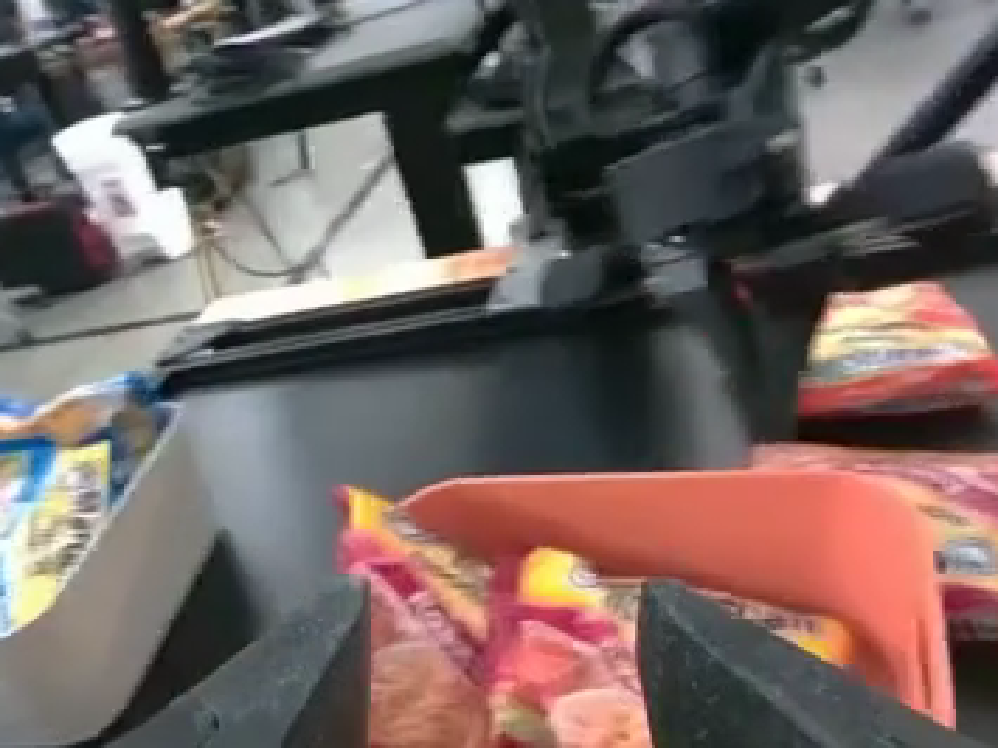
If you cut the photo in half but wanted to keep the part of the white bin near (57, 673), which half would you keep, left or right?
[A] right
[B] left
Answer: [B]
If the packet near (906, 361) slid a bit rightward in the camera's view, would the room between it and the gripper become smaller or larger?
[A] smaller
[B] larger
Answer: [B]
Suppose another picture is butted against this photo's right edge. Is the white bin near (57, 673) nearer that shared border than the opposite edge?
[A] no
[B] yes
Answer: [A]
